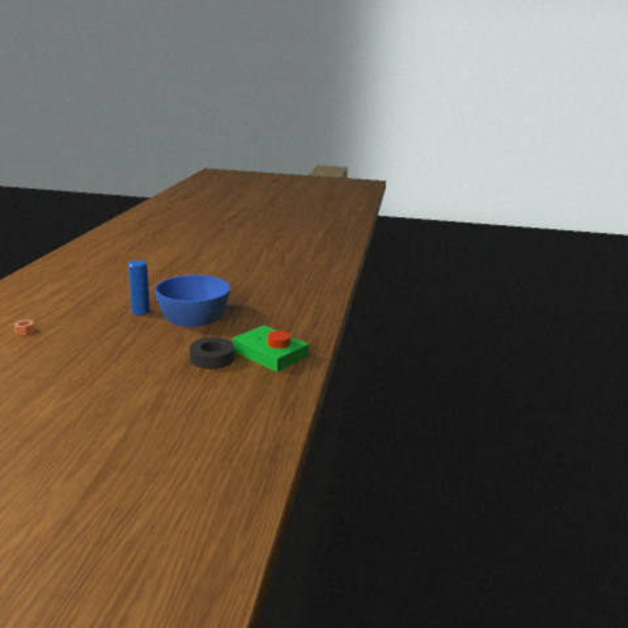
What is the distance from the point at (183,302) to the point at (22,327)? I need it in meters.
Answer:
About 0.24 m.
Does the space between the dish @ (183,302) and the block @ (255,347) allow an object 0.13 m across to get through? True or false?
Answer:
False.
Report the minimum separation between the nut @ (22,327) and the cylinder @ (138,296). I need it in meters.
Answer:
About 0.15 m.
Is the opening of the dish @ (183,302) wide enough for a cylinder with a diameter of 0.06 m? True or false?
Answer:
True.
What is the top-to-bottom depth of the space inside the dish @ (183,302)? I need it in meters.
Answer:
About 0.05 m.
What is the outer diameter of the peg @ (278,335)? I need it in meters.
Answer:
About 0.03 m.
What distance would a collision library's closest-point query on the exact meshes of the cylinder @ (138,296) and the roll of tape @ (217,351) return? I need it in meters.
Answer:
About 0.16 m.
